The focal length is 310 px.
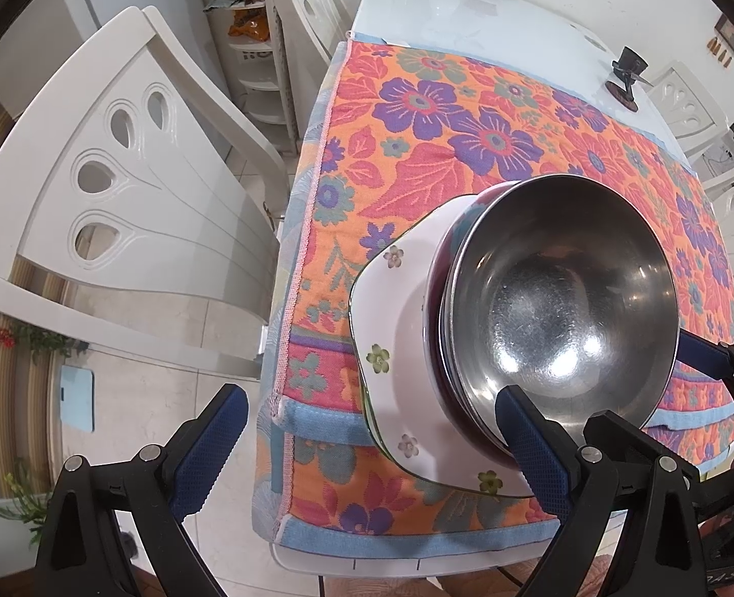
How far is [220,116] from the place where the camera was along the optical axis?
0.356 metres

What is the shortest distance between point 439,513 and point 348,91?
0.394 metres

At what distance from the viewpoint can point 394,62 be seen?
0.307m

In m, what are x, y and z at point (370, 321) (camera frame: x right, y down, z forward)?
(0.002, 0.013, 0.170)

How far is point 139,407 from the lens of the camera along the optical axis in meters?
0.841

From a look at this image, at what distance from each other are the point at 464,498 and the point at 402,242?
183 millimetres

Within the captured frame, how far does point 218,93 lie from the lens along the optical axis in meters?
0.334

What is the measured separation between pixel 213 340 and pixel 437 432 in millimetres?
952

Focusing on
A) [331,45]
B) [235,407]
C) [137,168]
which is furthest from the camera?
[331,45]

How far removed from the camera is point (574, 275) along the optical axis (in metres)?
0.132

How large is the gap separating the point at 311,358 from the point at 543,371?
0.141m

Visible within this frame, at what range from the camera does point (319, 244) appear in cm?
22.7

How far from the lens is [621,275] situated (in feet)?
0.384

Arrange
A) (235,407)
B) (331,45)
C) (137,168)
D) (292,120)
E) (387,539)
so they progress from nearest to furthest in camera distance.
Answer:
(235,407) < (387,539) < (137,168) < (331,45) < (292,120)

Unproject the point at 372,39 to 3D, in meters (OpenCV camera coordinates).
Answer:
(0.007, -0.371, 0.335)

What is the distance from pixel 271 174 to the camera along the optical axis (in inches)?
19.68

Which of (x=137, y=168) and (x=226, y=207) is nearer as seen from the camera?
(x=137, y=168)

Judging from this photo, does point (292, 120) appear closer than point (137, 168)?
No

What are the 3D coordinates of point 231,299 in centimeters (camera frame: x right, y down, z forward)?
(-19.1, 0.1, 41.3)

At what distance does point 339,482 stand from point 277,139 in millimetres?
1231

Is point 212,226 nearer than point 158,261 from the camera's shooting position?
No

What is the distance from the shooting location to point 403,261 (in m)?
0.183

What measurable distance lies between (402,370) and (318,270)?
96mm
